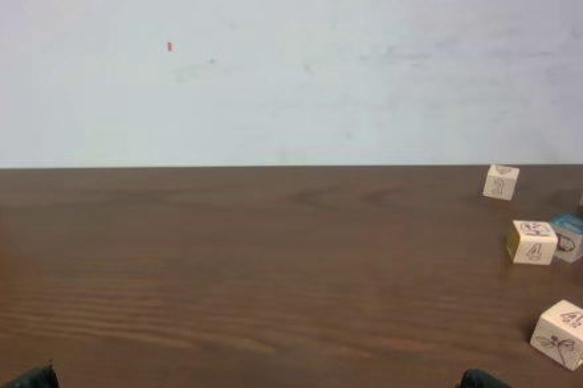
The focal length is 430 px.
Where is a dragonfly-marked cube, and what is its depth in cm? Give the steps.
Pixel: (570, 330)
Opposite edges: (554, 359), (581, 309)
Span in pixels = sqrt((581 - 554)^2 + (359 - 309)^2) = 57 px
Actual span: about 3.9 cm
Distance from the camera = focal length * actual span / span in pixels = 430 * 3.9 / 57 = 29.4 cm
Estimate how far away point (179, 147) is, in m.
0.620
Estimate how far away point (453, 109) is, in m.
0.543
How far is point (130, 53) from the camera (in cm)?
55.7
